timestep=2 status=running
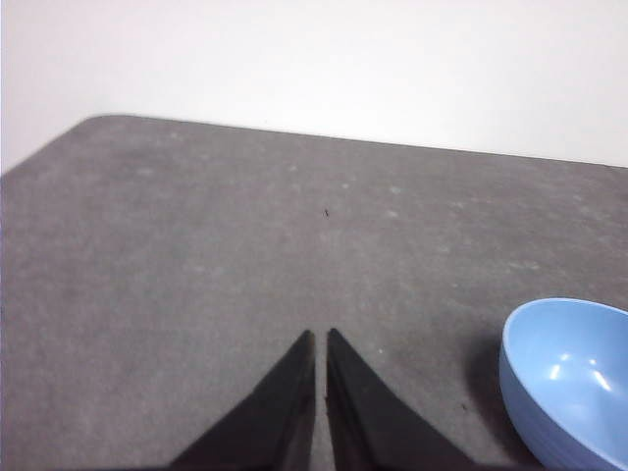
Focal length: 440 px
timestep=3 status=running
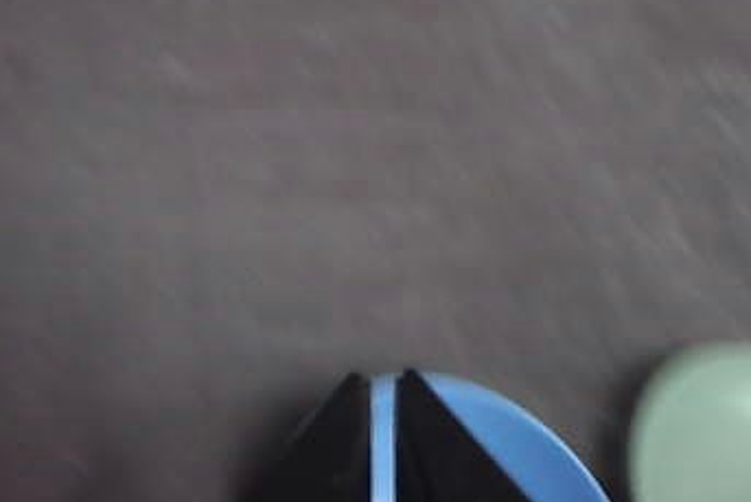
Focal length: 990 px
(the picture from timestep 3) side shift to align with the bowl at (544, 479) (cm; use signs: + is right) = 6.0
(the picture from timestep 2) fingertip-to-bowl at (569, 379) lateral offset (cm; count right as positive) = 16.3
